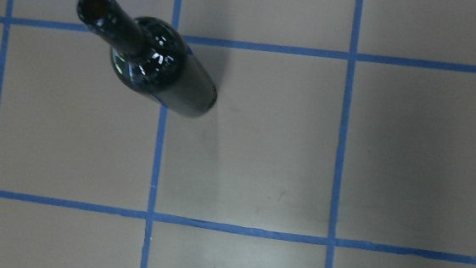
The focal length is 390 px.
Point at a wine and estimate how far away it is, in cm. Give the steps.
Pixel: (154, 62)
Edges: (116, 73), (175, 31)
Size in pixels = √((175 − 116)² + (73 − 31)²) = 72 px
Physical size ≈ 6.8 cm
Distance from the camera = focal length × physical size ÷ size in pixels = 390 × 6.8 ÷ 72 = 36.8 cm
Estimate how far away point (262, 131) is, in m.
0.517
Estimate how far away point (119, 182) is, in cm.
53.0
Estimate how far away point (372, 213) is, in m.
0.505
